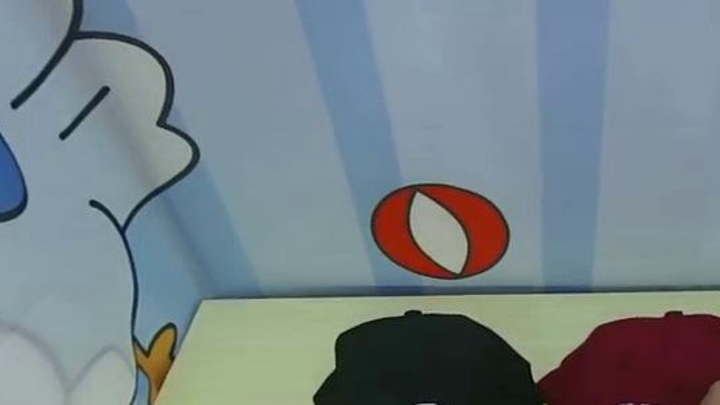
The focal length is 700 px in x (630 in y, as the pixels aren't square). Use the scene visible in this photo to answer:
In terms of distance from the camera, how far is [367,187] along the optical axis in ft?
2.286

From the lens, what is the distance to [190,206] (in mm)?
747

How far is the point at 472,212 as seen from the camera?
697 mm

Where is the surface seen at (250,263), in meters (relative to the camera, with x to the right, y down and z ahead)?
(-0.117, 0.075, 0.786)

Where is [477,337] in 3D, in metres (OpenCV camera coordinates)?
(0.104, 0.133, 0.609)

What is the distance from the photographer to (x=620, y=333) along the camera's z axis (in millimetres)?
583

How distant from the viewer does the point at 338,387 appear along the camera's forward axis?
63.4cm

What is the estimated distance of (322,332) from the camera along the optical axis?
0.767 meters

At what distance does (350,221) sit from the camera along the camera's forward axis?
2.402 feet

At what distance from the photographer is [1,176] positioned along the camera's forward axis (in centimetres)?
51.2

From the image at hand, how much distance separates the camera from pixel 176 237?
762 mm
